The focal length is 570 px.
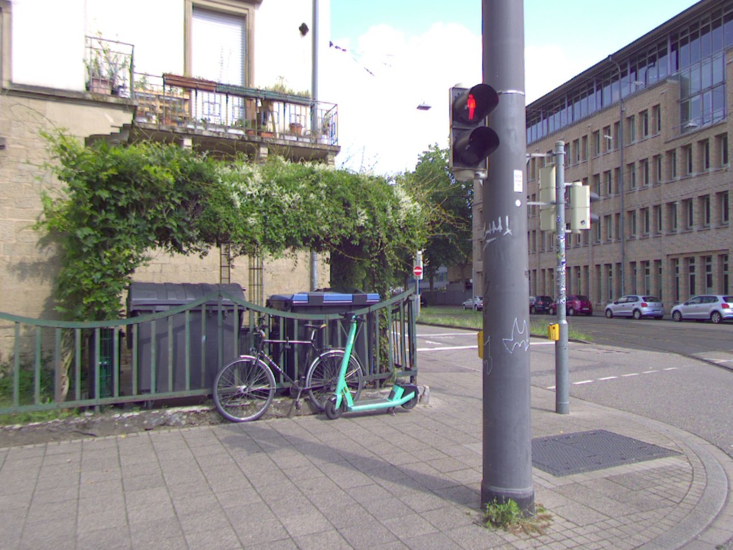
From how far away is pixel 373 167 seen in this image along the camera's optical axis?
8479 mm

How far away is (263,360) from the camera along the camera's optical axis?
6.31m

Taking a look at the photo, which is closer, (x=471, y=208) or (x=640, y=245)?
(x=640, y=245)

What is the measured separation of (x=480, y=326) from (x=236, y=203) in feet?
63.7

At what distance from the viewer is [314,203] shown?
23.4 feet

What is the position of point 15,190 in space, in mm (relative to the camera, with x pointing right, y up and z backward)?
(-5400, 1243, -8703)

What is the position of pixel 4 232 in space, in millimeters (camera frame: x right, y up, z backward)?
(-5522, 616, -8630)

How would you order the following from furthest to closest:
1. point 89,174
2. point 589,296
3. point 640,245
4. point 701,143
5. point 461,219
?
point 461,219
point 589,296
point 640,245
point 701,143
point 89,174

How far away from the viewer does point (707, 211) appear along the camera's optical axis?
1358 inches

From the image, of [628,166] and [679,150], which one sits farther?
[628,166]

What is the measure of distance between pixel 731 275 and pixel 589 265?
1262cm

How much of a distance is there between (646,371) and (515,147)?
8629 mm

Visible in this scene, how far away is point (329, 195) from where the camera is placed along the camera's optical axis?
739 centimetres

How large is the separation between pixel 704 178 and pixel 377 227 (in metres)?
33.9

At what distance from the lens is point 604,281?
4298cm

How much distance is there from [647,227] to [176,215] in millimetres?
39307

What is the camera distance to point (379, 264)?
795cm

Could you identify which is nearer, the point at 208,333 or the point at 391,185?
the point at 208,333

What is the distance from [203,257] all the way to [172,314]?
6033 mm

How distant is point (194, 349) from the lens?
6284 millimetres

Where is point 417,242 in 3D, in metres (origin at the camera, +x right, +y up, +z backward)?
(0.69, 0.42, -7.64)

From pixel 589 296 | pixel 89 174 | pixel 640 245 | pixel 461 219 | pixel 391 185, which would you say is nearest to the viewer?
pixel 89 174

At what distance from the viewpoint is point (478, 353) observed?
14.8 metres
